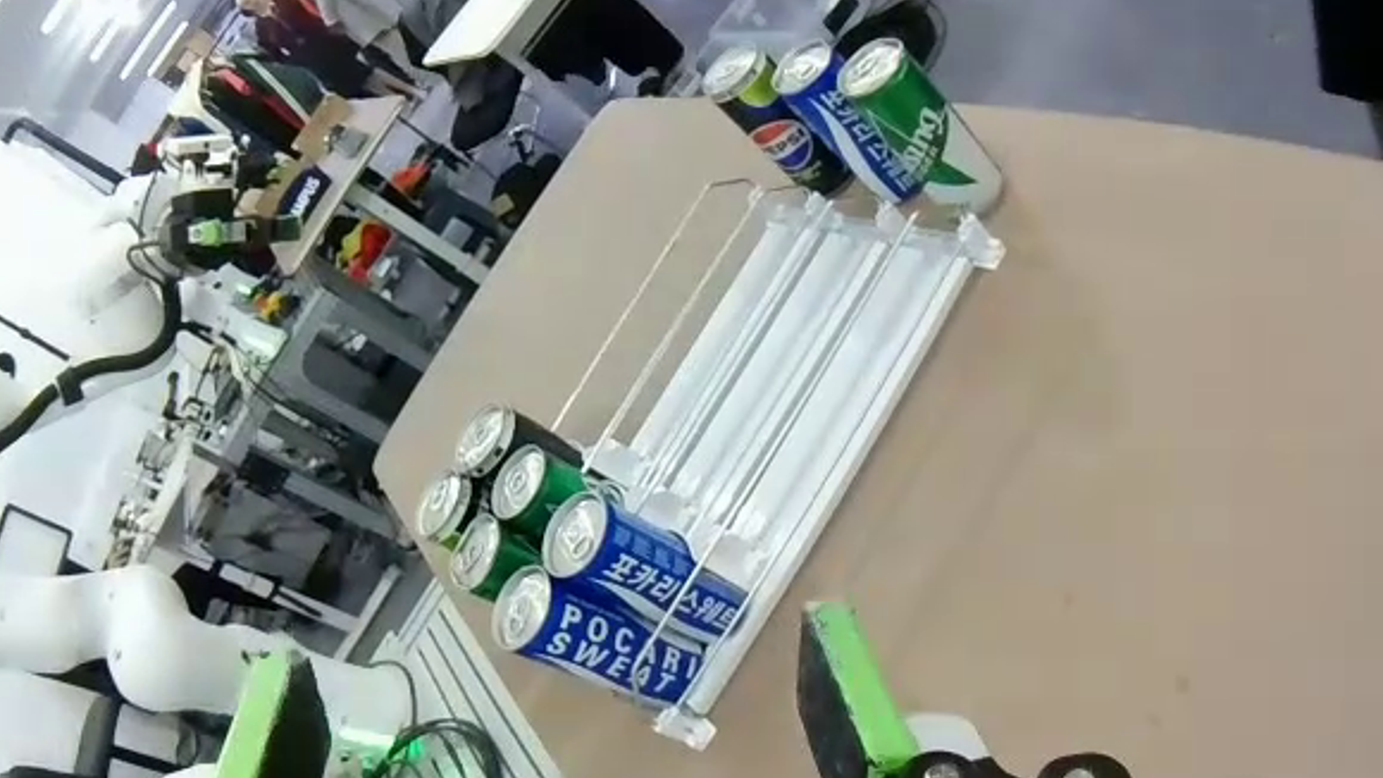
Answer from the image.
> With the green can at (x=888, y=87) as reference, select right or left: where is the blue can at (x=549, y=624) in the image?
A. right
B. left
B.
> Measured from the camera's view, what's the offset of the blue can at (x=549, y=624) from the rack at (x=776, y=378) in left/right, up/down and forward/back?
A. left 15.3 centimetres, up 14.1 centimetres and back 15.8 centimetres
B. right 15.3 centimetres, up 14.1 centimetres and back 15.8 centimetres
C. left 15.3 centimetres, down 14.1 centimetres and back 15.8 centimetres
D. right 15.3 centimetres, down 14.1 centimetres and back 15.8 centimetres
C.
> Compared with 9.7 centimetres, is the blue can at (x=549, y=624) wider?
A. No
B. Yes
A.
> Determine whether the green can at (x=888, y=87) is down or up from the blue can at (x=549, y=624) in the image.
A. down
B. up
B.
